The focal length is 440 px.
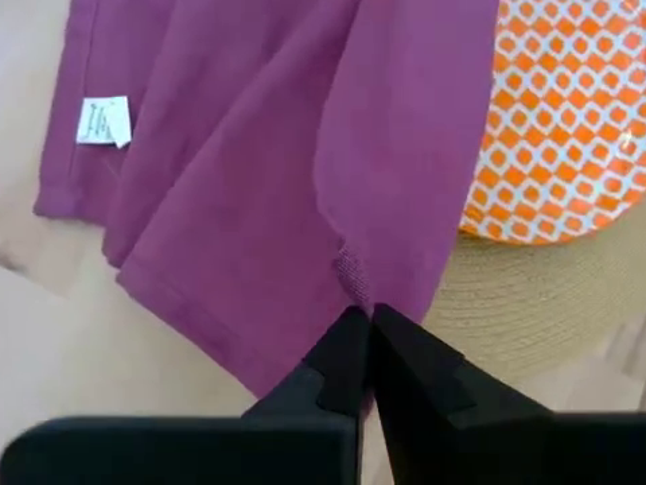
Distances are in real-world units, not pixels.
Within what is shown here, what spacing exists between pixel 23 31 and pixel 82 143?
6.7 centimetres

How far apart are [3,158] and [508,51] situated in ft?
0.924

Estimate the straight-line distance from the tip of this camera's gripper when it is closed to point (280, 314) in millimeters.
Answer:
104

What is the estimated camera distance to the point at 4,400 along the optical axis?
20.5cm

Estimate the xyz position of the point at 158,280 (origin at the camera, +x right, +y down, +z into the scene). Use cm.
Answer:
(-7.6, 1.8, 20.2)

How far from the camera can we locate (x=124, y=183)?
0.706 feet

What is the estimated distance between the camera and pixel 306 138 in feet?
0.698

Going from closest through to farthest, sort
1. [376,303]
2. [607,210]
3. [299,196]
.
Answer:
[376,303] → [299,196] → [607,210]

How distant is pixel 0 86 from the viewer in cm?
22.1

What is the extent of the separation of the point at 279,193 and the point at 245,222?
0.021 m

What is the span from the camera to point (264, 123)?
0.211m

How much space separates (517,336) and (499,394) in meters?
0.208

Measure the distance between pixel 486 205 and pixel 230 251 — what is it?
0.139 metres

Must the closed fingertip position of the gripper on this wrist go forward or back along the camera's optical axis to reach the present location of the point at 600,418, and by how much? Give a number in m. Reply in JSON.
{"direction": "back", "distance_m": 0.075}

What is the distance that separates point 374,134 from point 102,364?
0.557ft

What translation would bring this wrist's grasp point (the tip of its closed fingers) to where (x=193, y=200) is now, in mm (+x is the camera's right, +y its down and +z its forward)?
(-73, -40, 96)

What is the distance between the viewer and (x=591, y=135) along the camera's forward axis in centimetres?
25.7

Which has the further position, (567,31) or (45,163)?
(567,31)

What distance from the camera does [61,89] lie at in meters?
0.223

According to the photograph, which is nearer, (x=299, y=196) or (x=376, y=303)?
(x=376, y=303)

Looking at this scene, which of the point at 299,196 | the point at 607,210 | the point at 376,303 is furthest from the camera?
the point at 607,210

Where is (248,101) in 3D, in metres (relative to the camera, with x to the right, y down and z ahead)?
(-0.036, -0.068, 0.211)

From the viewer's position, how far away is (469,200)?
23.7 centimetres

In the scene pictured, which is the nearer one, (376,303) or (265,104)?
(376,303)

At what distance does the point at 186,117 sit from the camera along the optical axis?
0.725ft

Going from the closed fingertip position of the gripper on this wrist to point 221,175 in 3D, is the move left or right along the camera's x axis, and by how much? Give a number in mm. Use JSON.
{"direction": "left", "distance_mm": 60}

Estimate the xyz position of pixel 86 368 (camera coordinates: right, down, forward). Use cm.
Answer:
(-11.5, 6.1, 21.2)
